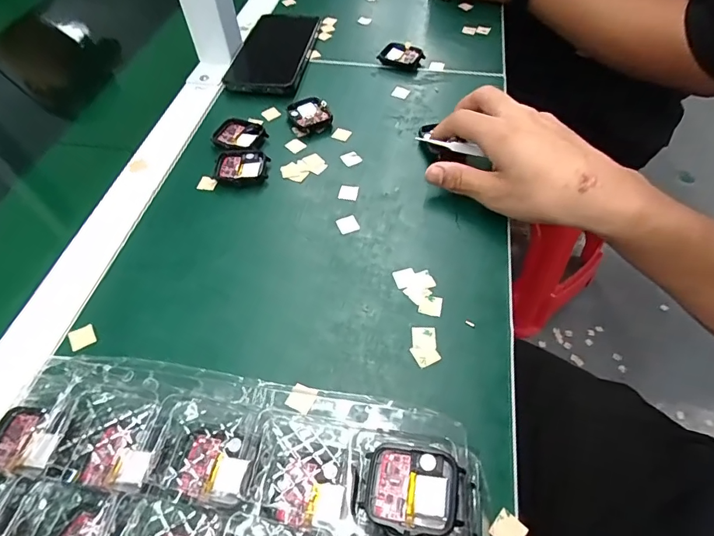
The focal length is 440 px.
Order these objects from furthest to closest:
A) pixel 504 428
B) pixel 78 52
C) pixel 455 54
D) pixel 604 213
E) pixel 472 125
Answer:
pixel 78 52
pixel 455 54
pixel 472 125
pixel 604 213
pixel 504 428

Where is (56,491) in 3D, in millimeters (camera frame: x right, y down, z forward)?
(-155, 115, 226)

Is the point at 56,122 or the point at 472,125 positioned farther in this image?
the point at 56,122

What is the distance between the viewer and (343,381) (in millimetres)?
277

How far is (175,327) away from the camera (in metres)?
0.302

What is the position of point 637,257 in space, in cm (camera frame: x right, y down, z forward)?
(20.8, -0.8, 32.4)

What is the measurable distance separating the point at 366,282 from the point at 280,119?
20.7cm

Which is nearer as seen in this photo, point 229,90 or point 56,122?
point 229,90

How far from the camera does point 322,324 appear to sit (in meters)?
0.301

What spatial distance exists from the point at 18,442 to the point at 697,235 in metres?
0.447

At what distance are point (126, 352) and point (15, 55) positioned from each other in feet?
3.962

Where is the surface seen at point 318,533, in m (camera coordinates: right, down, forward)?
(-0.019, 0.129, 0.213)

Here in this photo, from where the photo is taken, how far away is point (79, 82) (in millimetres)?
1165

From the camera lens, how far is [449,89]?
1.502 feet

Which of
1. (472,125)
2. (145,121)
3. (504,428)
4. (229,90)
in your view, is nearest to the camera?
(504,428)

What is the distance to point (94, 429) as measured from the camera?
24.1 centimetres

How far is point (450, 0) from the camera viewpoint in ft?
1.937

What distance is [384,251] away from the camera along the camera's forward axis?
1.099 feet

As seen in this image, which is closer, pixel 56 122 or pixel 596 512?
pixel 596 512

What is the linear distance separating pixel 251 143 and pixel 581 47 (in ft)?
1.435

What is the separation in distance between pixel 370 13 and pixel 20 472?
1.927 ft

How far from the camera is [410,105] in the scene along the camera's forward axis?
1.455 feet

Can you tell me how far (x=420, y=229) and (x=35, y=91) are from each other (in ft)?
4.167
